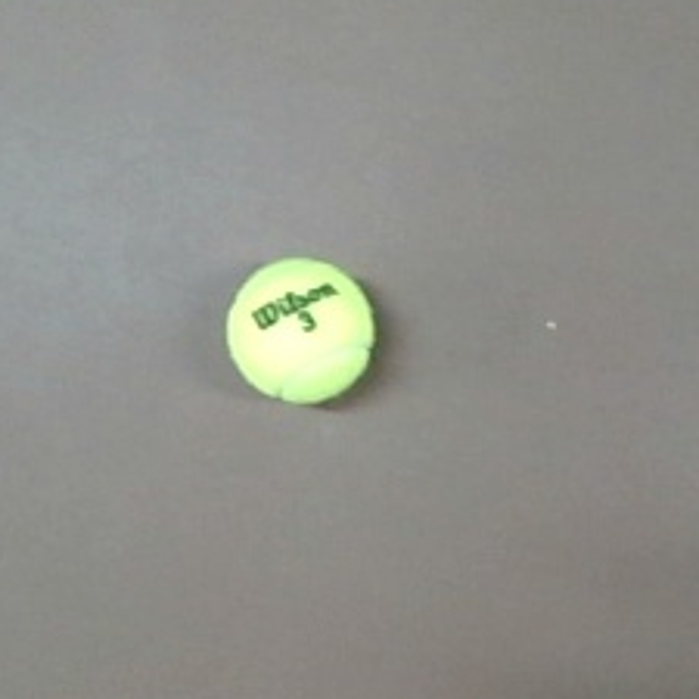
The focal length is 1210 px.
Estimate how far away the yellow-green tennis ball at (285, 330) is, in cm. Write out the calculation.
Actual size ≈ 6.8 cm
Endpoints: (228, 330), (374, 330)
Apparent size = 374 − 228 = 146 px
Distance from the camera = focal length × actual size ÷ apparent size = 1210 × 6.8 ÷ 146 = 56.4 cm
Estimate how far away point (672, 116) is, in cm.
59.8
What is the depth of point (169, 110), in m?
0.609
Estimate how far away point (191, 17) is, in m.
0.606
